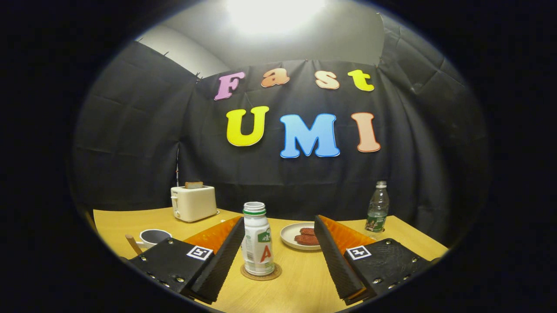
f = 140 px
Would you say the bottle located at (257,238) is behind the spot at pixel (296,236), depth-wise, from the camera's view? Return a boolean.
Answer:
false
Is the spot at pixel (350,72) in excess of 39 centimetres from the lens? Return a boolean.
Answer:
true
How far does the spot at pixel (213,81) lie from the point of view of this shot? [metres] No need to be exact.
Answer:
1.15 metres
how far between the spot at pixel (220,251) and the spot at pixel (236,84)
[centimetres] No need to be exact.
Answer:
138 centimetres
